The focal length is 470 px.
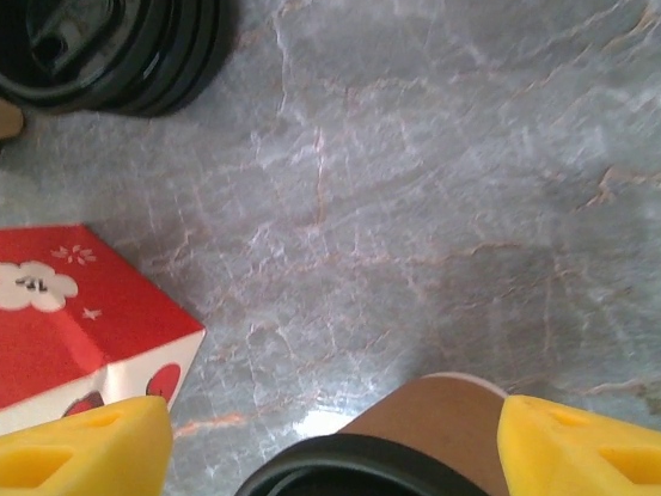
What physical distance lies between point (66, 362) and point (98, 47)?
12.7 centimetres

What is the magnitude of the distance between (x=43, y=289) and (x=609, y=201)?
0.761 feet

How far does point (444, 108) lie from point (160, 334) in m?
0.162

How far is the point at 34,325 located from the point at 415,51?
18.8 cm

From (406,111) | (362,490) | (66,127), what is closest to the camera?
(362,490)

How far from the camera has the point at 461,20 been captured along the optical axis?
0.167m

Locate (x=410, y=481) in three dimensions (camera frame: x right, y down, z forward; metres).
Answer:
(0.017, 0.048, 0.097)

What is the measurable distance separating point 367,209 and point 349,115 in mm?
40

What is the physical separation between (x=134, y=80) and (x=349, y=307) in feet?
0.410

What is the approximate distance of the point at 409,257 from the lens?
7.33 inches

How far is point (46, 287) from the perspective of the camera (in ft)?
0.700

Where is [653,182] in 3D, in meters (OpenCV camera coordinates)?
(0.102, -0.021, 0.146)

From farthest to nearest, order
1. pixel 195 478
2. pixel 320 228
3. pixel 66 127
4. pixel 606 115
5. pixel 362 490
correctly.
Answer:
pixel 66 127 > pixel 195 478 > pixel 320 228 > pixel 606 115 > pixel 362 490

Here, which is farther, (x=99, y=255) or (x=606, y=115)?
(x=99, y=255)

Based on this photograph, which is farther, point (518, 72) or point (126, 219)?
point (126, 219)

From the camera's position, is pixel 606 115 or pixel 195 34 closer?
pixel 606 115

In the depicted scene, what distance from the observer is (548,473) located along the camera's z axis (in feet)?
0.244

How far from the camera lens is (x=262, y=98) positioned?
210mm

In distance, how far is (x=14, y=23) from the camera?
0.194 metres

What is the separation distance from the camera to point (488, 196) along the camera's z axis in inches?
6.69

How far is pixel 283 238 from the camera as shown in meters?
0.213

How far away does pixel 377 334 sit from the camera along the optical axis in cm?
19.6

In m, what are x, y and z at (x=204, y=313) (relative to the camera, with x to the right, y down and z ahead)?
(-0.064, 0.034, 0.240)
